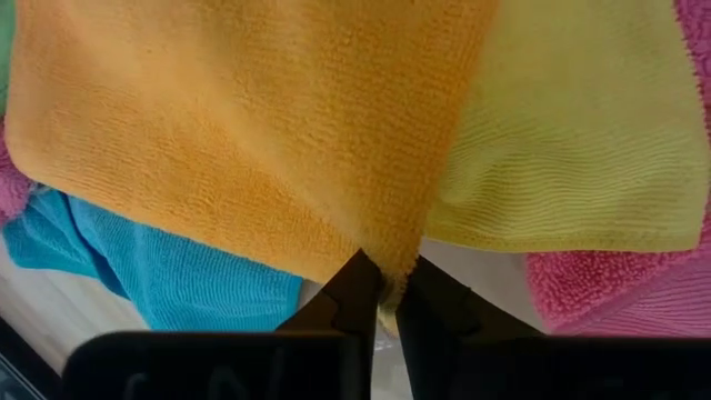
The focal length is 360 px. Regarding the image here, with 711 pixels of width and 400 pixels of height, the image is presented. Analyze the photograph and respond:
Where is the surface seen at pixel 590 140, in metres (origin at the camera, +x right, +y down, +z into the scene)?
(0.069, -0.019, 0.106)

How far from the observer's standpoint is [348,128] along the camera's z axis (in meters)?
0.101

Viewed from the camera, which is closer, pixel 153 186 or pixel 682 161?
pixel 682 161

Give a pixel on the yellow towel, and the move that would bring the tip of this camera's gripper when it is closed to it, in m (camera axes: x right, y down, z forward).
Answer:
[567, 132], offset (0.053, -0.041, -0.001)

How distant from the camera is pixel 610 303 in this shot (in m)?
0.126

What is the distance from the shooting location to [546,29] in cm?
11.0

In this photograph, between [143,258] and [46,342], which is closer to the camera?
[143,258]

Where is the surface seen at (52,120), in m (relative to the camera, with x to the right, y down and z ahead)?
(-0.124, -0.034, 0.145)

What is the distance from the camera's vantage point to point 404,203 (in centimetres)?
9.7

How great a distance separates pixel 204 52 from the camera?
0.389 feet

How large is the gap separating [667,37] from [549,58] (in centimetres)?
3.2

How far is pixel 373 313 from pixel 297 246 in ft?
0.184

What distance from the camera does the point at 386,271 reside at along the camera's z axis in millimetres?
96

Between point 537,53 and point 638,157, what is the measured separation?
0.142 feet

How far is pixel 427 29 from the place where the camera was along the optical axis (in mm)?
97

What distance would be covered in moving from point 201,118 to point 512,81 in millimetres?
106

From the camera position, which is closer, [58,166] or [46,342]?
[58,166]

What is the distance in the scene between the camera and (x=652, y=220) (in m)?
0.109
